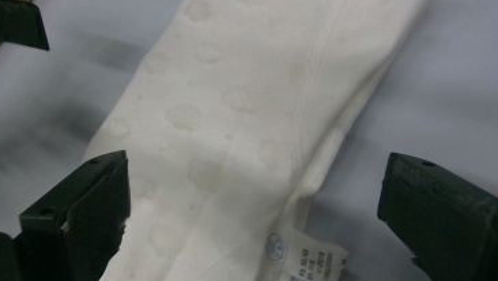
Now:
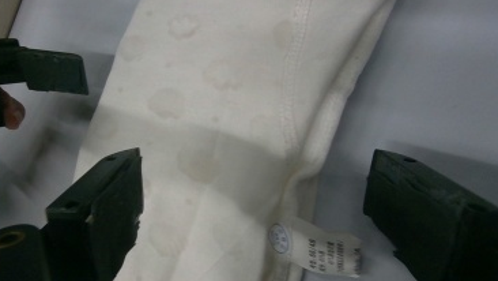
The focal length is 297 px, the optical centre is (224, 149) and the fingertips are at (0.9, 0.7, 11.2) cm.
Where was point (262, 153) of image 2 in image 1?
[268, 171]
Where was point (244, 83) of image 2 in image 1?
[258, 110]
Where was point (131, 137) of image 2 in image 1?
[144, 141]
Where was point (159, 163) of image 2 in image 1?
[169, 168]
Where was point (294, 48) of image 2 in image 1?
[306, 88]
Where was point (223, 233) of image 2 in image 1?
[223, 238]
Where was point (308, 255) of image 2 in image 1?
[299, 264]
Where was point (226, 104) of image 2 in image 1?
[240, 125]
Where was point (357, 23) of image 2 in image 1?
[359, 77]
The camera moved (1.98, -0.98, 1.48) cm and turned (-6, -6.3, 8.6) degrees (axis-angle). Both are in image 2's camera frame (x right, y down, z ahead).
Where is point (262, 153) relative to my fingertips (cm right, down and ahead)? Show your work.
In image 1: (268, 171)
Lens distortion: small
Without the rotation = (268, 171) rotated by (6, 6.3, -8.6) degrees = (302, 131)
Parallax in x = 302 − 262 = 40 px
Pixels from centre = 302 − 224 = 78 px
Depth = (focal length × move right − pixels from centre × move ahead) ÷ parallax = (297 × 1.98 − 78 × 1.48) ÷ 40 = (588.06 − 115.44) ÷ 40 = 472.62 ÷ 40 = 11.8 cm
Right of the camera = (x − centre x) × depth ÷ focal length = (262 − 224) × 11.8 ÷ 297 = 1.5 cm
Down from the camera = (y − centre y) × depth ÷ focal length = (153 − 149) × 11.8 ÷ 297 = 0.2 cm
Offset = (right, down, depth) − fingertips = (1.5, 0.2, 11.8) − (0.9, 0.7, 11.2) = (0.6, -0.5, 0.6) cm
Between the fingers? maybe
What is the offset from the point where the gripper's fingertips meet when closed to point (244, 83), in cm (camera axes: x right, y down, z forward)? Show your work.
In image 1: (258, 110)
Lens distortion: small
Without the rotation = (258, 110) rotated by (6, 6.3, -8.6) degrees = (284, 69)
Parallax in x = 284 − 244 = 40 px
Pixels from centre = 284 − 224 = 60 px
Depth = (focal length × move right − pixels from centre × move ahead) ÷ parallax = (297 × 1.98 − 60 × 1.48) ÷ 40 = (588.06 − 88.8) ÷ 40 = 499.26 ÷ 40 = 12.5 cm
Right of the camera = (x − centre x) × depth ÷ focal length = (244 − 224) × 12.5 ÷ 297 = 0.8 cm
Down from the camera = (y − centre y) × depth ÷ focal length = (83 − 149) × 12.5 ÷ 297 = -2.8 cm
Offset = (right, down, depth) − fingertips = (0.8, -2.8, 12.5) − (0.9, 0.7, 11.2) = (-0.1, -3.5, 1.3) cm
Between the fingers? no
